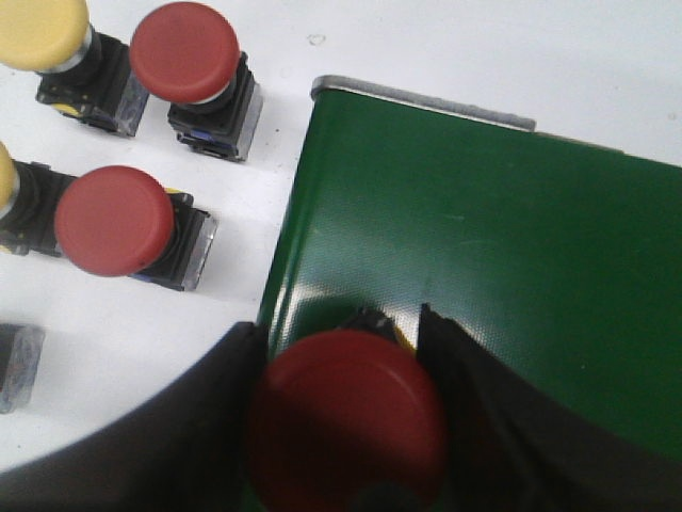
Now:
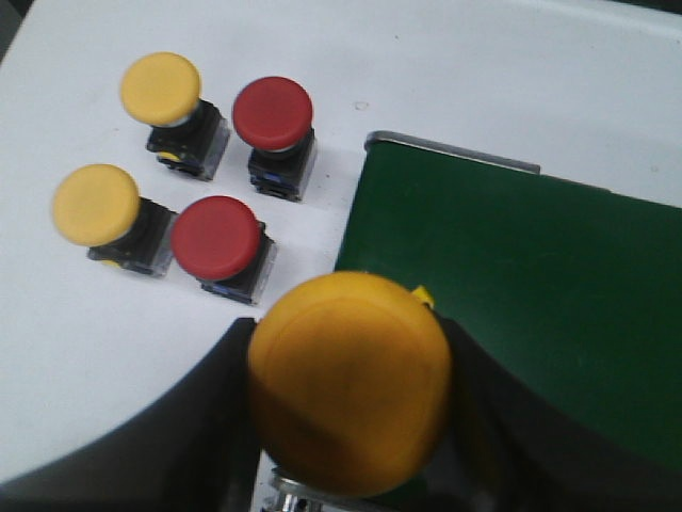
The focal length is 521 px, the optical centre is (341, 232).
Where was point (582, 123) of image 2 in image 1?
[586, 58]
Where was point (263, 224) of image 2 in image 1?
[189, 196]
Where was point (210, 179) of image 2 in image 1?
[131, 136]
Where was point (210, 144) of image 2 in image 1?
[123, 92]
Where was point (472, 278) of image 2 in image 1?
[446, 268]
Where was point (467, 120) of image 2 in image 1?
[447, 56]
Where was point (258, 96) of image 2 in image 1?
[162, 30]
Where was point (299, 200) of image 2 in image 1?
[243, 160]
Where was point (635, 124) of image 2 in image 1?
[649, 59]
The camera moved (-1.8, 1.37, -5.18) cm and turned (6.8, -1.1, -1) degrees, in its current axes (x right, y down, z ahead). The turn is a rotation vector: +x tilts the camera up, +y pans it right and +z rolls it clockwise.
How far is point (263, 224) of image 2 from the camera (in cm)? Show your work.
Match in image 1: (189, 196)
Lens distortion: small
Without the rotation = (189, 196) rotated by (-6.8, 1.1, 1) degrees = (200, 255)
Shift in x = 200 - 263 = -63 px
Pixels from centre = 200 - 341 = -141 px
Depth = (focal length × move right - pixels from centre × move ahead) / shift = (521 × (-1.8) - (-141) × (-5.18)) / (-63) = (-937.8 - 730.38) / (-63) = -1668.18 / (-63) = 26.5 cm
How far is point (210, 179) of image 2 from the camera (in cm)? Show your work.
Match in image 1: (131, 136)
Lens distortion: small
Without the rotation = (131, 136) rotated by (-6.8, 1.1, 1) degrees = (147, 196)
Shift in x = 147 - 210 = -63 px
Pixels from centre = 147 - 341 = -194 px
Depth = (focal length × move right - pixels from centre × move ahead) / shift = (521 × (-1.8) - (-194) × (-5.18)) / (-63) = (-937.8 - 1004.92) / (-63) = -1942.72 / (-63) = 30.8 cm
